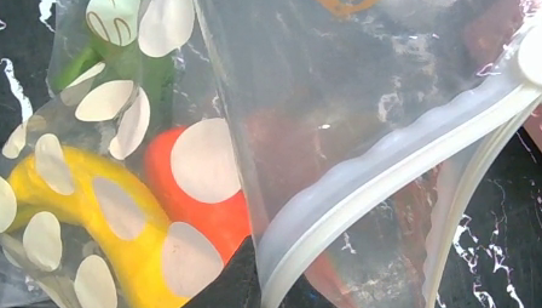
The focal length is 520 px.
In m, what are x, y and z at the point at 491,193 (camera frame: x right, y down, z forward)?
(0.158, 0.028, 0.372)

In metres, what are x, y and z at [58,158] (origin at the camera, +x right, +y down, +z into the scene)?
(-0.084, 0.002, 0.208)

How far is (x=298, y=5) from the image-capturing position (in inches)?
5.69

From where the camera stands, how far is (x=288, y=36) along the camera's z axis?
5.64 inches

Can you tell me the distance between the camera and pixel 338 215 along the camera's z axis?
0.337 ft

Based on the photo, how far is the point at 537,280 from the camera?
1.208 feet

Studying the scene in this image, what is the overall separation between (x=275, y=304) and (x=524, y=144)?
1.129 ft

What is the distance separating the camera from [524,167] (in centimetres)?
38.1

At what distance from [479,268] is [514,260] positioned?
0.029 m

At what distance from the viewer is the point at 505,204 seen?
373 millimetres

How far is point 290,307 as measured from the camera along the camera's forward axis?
9.2 centimetres

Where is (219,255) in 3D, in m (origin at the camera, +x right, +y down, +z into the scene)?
(-0.017, 0.033, 0.169)

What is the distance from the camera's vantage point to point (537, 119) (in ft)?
1.194

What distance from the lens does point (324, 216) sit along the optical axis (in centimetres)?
10.3
